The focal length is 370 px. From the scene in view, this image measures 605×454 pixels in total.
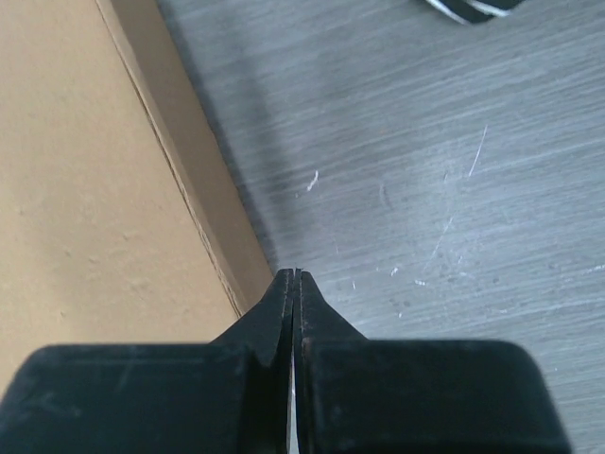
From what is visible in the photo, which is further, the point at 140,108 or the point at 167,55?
the point at 167,55

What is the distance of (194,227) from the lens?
0.17 metres

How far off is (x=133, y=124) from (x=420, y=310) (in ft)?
0.61

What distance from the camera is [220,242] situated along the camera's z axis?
0.17m

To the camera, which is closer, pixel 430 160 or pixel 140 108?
pixel 140 108

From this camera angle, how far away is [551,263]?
21.4cm

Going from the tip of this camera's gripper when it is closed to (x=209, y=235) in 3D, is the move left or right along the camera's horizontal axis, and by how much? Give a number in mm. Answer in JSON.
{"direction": "left", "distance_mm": 37}

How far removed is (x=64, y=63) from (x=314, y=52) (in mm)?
120

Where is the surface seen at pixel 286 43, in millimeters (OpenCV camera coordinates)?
(-6, -103, 202)

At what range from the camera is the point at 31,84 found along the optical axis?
0.16 metres

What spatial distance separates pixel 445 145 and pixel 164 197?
151 millimetres

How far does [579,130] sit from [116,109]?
232 mm

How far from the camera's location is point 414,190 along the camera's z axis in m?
0.21

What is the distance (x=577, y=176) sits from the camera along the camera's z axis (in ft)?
0.66

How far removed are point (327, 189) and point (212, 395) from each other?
19.1 cm

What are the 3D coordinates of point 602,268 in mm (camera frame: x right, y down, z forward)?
(176, 21, 211)

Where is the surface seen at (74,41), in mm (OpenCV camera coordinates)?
(-93, -79, 153)

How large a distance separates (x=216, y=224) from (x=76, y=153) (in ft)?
0.23

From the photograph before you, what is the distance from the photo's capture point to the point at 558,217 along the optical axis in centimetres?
20.8

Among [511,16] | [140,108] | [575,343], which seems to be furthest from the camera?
[575,343]

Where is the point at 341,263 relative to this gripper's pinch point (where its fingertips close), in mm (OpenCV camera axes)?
(29, 2, 77)

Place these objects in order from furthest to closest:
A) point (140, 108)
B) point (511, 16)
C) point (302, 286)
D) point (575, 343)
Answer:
point (575, 343)
point (511, 16)
point (140, 108)
point (302, 286)

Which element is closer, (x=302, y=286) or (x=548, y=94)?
(x=302, y=286)

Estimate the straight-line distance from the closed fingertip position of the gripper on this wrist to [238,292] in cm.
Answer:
3.5

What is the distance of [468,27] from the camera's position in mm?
191

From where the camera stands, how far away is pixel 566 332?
0.22 metres

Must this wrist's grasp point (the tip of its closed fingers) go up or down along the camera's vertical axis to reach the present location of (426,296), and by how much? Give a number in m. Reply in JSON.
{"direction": "down", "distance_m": 0.022}
